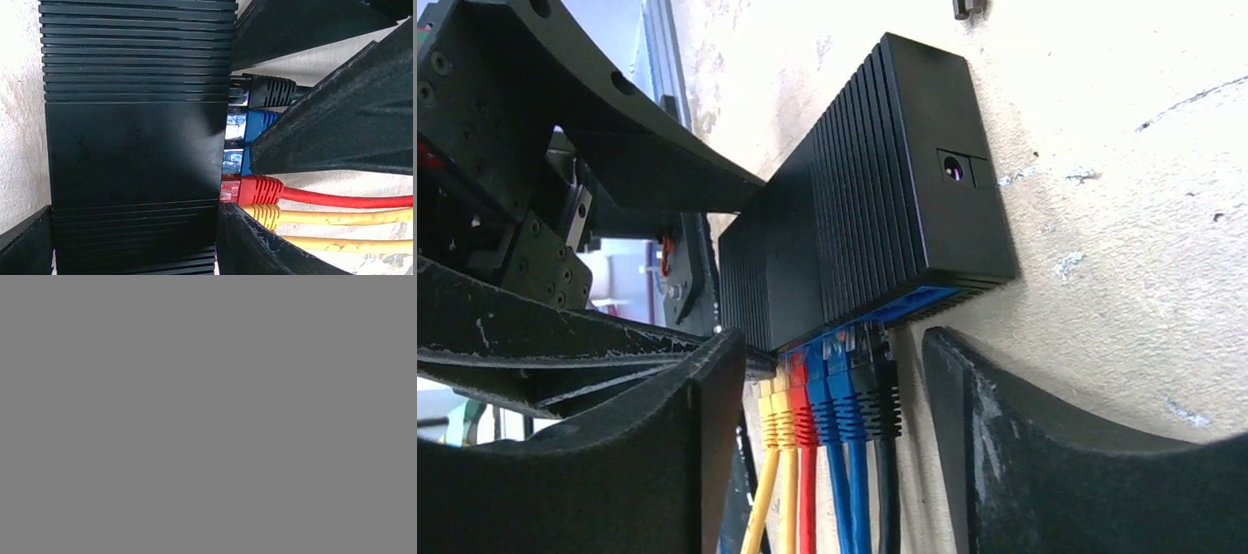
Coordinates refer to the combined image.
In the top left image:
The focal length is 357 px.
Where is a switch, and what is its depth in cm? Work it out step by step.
Pixel: (136, 131)
Edge pixels: (47, 134), (224, 134)
Apparent size = 224 - 47 = 177 px
Physical size ≈ 6.4 cm
Distance from the camera = focal length * physical size / apparent size = 357 * 6.4 / 177 = 12.9 cm
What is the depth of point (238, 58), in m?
0.152
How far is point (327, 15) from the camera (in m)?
0.140
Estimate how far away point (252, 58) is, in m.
0.153
